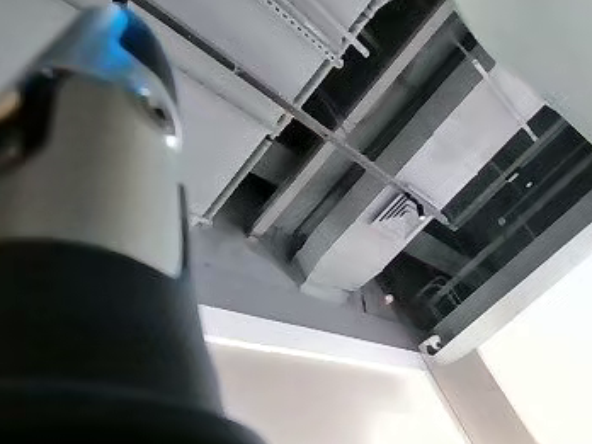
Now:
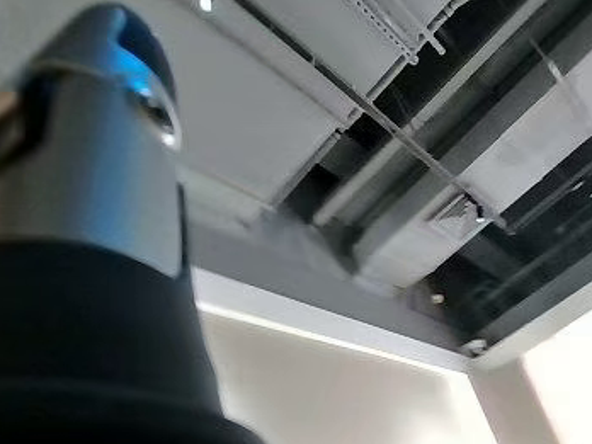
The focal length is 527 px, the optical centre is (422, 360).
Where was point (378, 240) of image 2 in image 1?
[322, 246]
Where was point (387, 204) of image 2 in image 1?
[326, 209]
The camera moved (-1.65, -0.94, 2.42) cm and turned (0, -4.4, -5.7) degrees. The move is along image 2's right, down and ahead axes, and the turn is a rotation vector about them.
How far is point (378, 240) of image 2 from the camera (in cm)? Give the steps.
Match in image 1: (322, 246)
Lens distortion: small
With the camera's turn undone = (322, 246) rotated by (0, 4.4, 5.7) degrees = (375, 240)
Shift in x = 375 - 378 = -3 px, too small to triangulate
Estimated depth ≈ 327.5 cm
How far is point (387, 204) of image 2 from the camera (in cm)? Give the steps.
Match in image 1: (326, 209)
Lens distortion: small
With the camera's turn undone = (326, 209) rotated by (0, 4.4, 5.7) degrees = (382, 204)
Shift in x = 382 - 387 = -5 px, too small to triangulate
Estimated depth ≈ 331.3 cm
